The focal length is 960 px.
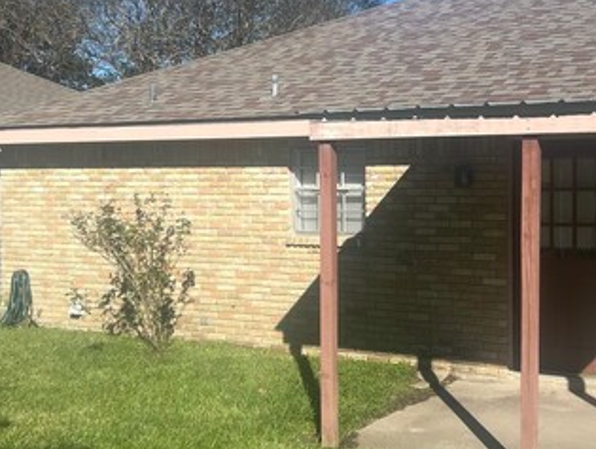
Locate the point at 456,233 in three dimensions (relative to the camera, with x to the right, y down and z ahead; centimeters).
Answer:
(161, 10, 961)

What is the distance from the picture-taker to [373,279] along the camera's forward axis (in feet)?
33.5

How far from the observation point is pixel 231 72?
1261 centimetres

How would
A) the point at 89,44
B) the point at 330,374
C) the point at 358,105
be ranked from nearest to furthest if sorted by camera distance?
the point at 330,374, the point at 358,105, the point at 89,44

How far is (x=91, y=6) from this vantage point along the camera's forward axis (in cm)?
3459

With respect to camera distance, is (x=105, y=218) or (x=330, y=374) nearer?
(x=330, y=374)

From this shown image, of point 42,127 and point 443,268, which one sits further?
point 42,127

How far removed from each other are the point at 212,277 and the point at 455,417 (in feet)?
14.2

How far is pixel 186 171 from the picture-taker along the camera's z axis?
37.8ft

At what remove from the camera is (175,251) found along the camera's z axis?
11.4 metres

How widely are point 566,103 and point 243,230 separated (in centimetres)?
541

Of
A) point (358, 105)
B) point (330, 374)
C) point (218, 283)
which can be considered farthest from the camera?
point (218, 283)

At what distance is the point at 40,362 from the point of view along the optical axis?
33.2 feet

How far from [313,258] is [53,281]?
3.95 meters

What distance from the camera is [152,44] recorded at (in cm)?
3422

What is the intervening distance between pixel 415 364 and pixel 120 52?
88.3 feet

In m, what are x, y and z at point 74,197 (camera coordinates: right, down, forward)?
(-2.83, -0.34, 12.47)

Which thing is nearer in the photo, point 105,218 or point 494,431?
point 494,431

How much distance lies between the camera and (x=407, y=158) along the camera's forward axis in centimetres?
997

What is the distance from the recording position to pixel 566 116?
6000 millimetres

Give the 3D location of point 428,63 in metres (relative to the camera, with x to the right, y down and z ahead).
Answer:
(1.42, -1.75, 10.31)

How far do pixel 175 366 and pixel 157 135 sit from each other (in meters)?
2.78

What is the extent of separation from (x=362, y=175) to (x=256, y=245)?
1521mm
